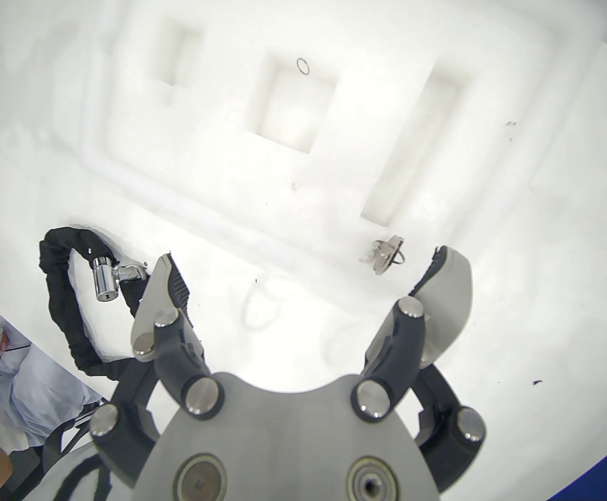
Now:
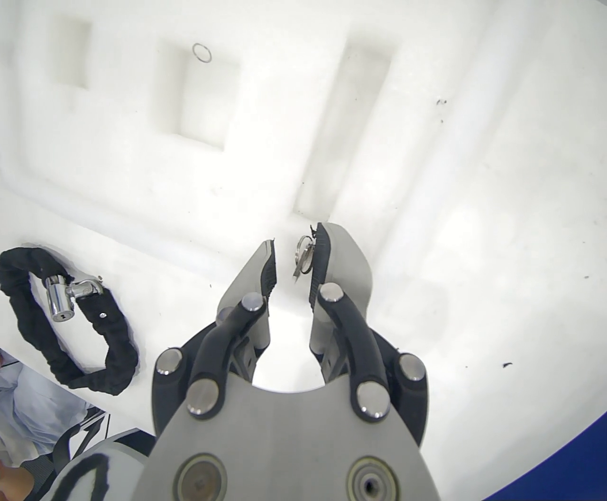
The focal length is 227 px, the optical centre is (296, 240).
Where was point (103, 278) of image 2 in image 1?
[148, 264]
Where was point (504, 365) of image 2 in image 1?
[535, 382]
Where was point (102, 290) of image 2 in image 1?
[145, 276]
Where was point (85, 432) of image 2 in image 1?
[77, 429]
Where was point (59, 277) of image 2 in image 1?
[107, 259]
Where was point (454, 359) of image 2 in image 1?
[487, 374]
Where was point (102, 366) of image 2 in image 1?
[124, 355]
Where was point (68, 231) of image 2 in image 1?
[125, 216]
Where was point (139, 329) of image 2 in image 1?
hidden
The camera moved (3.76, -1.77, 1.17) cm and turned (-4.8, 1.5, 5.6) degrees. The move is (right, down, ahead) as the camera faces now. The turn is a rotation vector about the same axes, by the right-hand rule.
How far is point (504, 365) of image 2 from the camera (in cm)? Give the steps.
Match in image 1: (535, 382)
Lens distortion: too large to triangulate
Depth ≈ 17.7 cm
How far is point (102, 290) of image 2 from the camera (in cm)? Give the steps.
Match in image 1: (145, 276)
Lens distortion: too large to triangulate
Depth ≈ 23.0 cm
